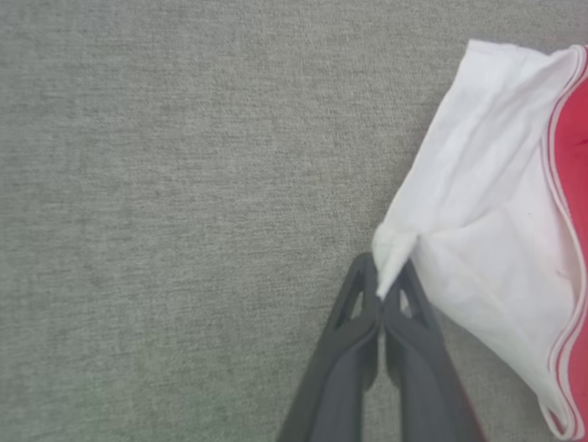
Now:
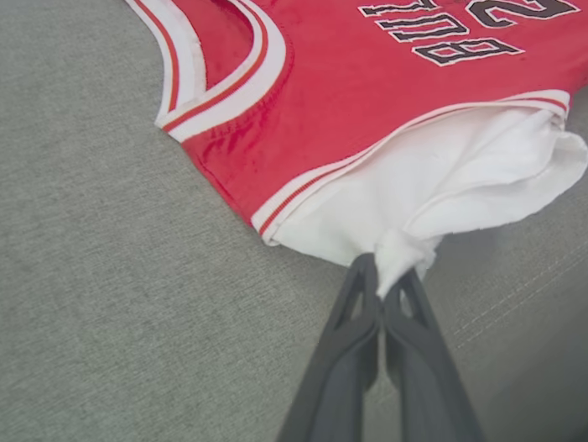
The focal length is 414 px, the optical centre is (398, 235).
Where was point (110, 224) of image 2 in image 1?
[214, 256]
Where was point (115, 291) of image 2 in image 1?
[193, 354]
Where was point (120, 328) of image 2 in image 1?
[184, 407]
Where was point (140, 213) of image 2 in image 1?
[254, 254]
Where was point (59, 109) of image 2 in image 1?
[198, 59]
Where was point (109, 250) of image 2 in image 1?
[202, 293]
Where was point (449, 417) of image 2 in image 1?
on the gripper
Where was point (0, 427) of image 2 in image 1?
out of view
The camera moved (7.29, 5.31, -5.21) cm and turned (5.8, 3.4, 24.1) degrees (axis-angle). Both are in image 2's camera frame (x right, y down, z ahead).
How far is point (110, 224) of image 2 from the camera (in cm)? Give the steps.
Same point in image 1: (214, 256)
Lens distortion: too large to triangulate
Depth by eye ≈ 18.8 cm
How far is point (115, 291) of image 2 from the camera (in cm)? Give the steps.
Same point in image 1: (193, 354)
Lens distortion: too large to triangulate
Depth by eye ≈ 17.7 cm
